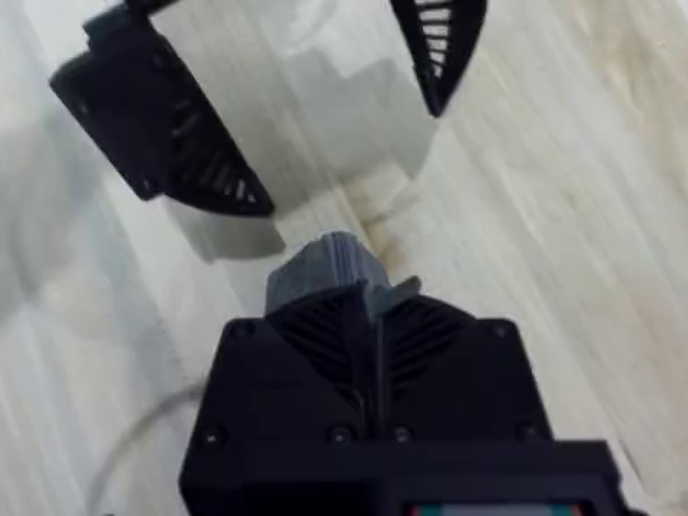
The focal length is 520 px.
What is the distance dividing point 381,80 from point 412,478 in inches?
12.61

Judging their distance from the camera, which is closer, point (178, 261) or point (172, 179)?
point (172, 179)

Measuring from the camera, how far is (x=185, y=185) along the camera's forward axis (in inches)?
8.73

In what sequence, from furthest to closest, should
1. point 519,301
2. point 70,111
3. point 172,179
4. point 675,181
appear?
point 675,181, point 519,301, point 172,179, point 70,111

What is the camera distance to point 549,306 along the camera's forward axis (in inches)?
13.73

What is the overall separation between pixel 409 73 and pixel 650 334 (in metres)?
0.248

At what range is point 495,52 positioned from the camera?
38.4cm

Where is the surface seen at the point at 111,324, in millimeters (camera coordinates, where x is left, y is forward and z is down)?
(139, 321, 40)

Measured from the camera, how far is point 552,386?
338 millimetres

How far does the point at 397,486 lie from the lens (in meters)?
0.097

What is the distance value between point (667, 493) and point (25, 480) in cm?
38.7

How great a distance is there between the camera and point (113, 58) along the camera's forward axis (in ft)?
0.618

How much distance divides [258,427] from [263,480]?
21 millimetres

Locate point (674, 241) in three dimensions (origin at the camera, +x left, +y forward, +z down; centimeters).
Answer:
(-23.8, 36.7, -1.2)

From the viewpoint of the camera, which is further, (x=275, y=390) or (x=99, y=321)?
(x=99, y=321)

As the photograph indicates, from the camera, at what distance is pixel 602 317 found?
13.80 inches

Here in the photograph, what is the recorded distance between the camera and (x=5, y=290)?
1.046 feet

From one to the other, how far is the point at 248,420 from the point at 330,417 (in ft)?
0.061

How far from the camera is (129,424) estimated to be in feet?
1.021

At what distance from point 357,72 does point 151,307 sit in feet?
0.690

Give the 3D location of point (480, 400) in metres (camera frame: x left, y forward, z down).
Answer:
(-0.033, 0.127, 0.035)

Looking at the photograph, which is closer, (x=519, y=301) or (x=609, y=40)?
(x=519, y=301)

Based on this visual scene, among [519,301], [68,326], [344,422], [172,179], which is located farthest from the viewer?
[519,301]
